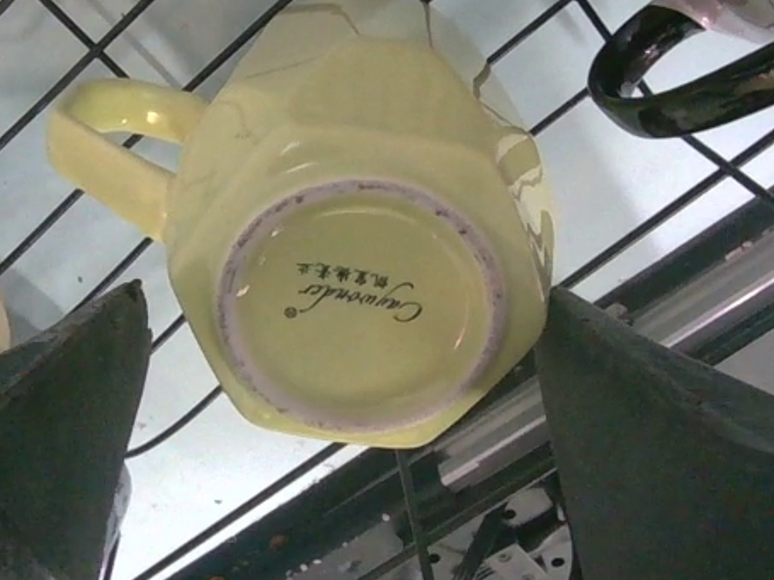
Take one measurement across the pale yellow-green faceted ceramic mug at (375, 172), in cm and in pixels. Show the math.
Actual span ≈ 6.4 cm
Opposite edges: (185, 315), (482, 93)
Span in the image = √((482 − 185)² + (315 − 93)²) = 371 px
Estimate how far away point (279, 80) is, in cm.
13.1
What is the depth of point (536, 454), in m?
0.31
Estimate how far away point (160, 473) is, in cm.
31.0
